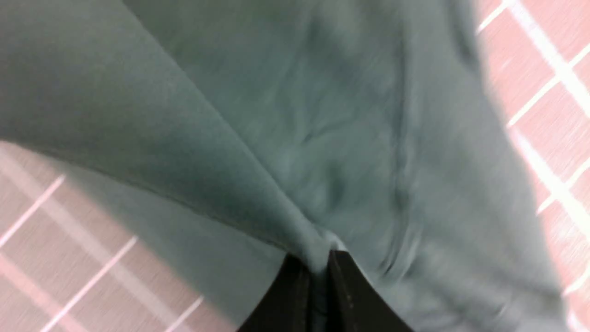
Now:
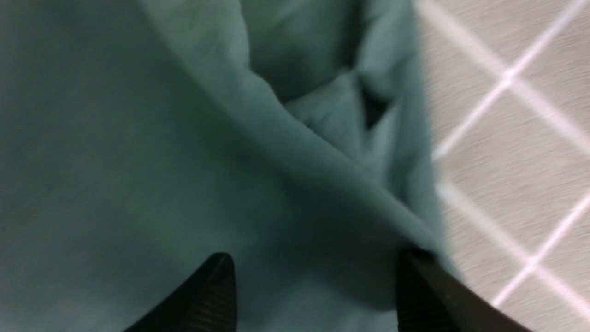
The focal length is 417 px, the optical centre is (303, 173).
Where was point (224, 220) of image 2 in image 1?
out of view
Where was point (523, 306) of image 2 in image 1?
out of view
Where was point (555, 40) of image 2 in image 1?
out of view
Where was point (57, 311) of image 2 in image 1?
out of view
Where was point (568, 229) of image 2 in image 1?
out of view
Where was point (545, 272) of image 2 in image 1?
out of view
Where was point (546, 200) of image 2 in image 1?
out of view
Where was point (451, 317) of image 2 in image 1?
on the gripper
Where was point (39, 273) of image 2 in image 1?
out of view
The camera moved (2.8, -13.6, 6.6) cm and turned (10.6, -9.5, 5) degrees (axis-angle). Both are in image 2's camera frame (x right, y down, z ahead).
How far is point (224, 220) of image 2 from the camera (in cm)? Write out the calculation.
Match in image 1: out of view, so can't triangulate
Estimated depth ≈ 14.3 cm
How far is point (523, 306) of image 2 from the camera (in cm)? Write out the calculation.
Match in image 1: out of view, so can't triangulate
Estimated depth ≈ 14.0 cm
